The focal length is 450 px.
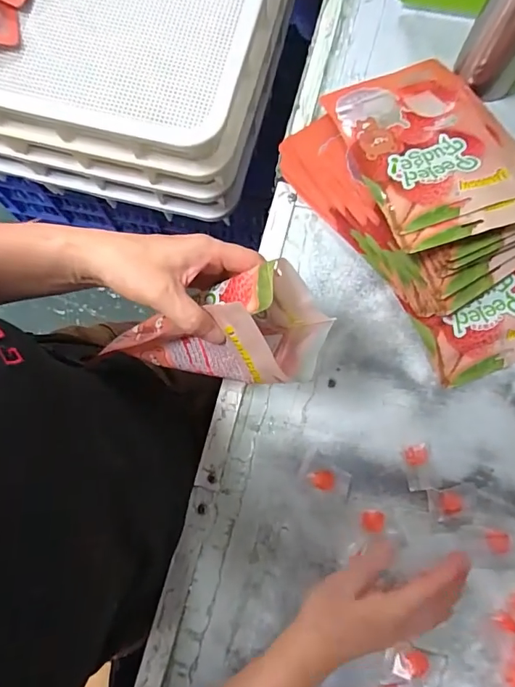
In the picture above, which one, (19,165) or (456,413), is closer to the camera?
(456,413)

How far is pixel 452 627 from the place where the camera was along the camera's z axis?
42.8cm

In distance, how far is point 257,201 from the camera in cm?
80.3

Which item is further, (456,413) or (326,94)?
(326,94)

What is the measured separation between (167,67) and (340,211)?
33.2 cm

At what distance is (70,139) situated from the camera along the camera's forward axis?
24.19 inches

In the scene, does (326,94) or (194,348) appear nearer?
(194,348)

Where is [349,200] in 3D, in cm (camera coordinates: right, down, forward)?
(10.4, -16.1, 51.2)

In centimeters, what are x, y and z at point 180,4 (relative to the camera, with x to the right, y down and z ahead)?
(-10.5, -46.9, 63.9)

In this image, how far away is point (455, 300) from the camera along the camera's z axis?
48.3cm

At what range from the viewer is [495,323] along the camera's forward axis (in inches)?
19.06

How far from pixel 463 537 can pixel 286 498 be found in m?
0.179

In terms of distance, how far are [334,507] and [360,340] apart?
0.179 metres

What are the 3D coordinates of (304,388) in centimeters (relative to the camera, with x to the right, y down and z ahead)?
(5.1, 4.9, 49.1)

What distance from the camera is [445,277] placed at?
18.69 inches

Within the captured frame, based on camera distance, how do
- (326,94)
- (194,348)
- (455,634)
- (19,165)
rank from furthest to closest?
(19,165)
(326,94)
(455,634)
(194,348)

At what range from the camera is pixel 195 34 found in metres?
0.627

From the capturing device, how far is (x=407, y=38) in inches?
23.18

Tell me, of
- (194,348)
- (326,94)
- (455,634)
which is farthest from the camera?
(326,94)

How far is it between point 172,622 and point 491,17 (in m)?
0.694

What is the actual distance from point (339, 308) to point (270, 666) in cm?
34.4

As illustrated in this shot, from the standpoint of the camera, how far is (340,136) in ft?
1.712

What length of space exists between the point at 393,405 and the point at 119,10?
2.136 feet
